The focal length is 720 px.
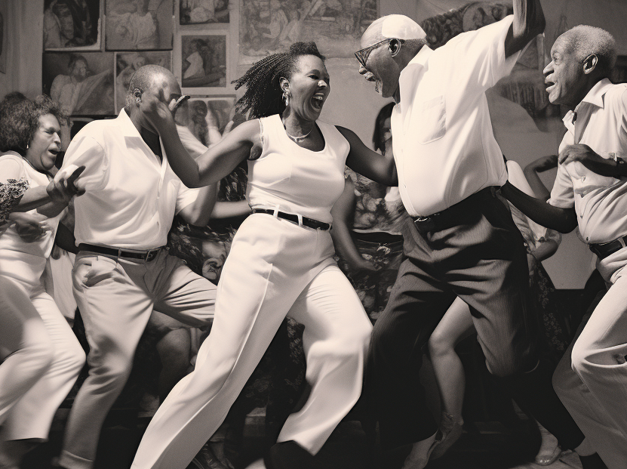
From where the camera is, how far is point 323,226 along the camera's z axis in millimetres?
2777

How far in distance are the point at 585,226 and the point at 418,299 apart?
2.30 ft

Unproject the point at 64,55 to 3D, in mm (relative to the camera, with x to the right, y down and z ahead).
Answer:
(-1821, -1309, 5327)

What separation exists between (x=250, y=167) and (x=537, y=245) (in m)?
2.10

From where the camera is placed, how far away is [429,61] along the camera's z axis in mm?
2909

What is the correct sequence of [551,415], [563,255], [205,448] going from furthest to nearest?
[563,255] > [205,448] > [551,415]

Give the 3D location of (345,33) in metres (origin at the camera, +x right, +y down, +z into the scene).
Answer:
(0.24, -1.50, 5.38)

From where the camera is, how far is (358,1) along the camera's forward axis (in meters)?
5.42

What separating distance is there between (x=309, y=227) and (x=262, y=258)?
0.73ft

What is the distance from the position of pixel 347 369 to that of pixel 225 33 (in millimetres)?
3484

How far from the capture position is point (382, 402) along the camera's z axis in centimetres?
293

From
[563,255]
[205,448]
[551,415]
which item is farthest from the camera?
[563,255]

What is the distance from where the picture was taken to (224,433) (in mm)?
3485

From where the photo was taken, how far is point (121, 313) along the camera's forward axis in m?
2.99

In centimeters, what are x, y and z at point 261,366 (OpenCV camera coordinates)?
(-27, 68, 371)

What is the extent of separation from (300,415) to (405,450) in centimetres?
72

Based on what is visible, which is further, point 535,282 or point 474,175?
point 535,282

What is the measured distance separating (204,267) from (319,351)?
1.61 metres

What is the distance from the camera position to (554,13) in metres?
5.52

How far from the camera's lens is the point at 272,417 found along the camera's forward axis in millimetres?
3649

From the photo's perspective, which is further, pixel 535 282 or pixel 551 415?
pixel 535 282

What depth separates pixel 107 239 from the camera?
10.1ft

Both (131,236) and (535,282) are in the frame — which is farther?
(535,282)
